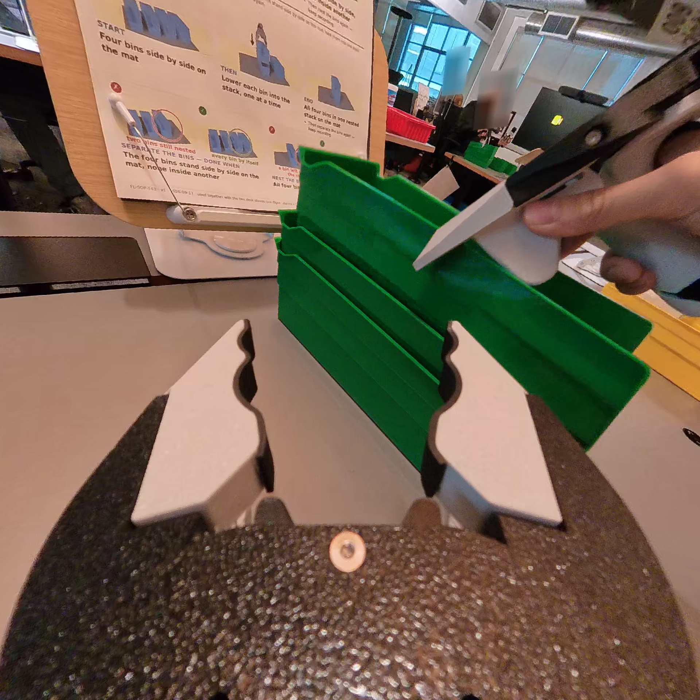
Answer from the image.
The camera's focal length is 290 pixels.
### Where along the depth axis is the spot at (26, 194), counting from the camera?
154.6 cm

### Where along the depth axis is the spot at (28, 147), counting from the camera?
129.7 cm

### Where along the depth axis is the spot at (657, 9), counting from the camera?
14.3 cm

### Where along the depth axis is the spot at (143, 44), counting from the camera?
23.7 cm

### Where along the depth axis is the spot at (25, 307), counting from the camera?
27.4 cm

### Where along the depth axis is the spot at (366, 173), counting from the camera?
29.4 cm

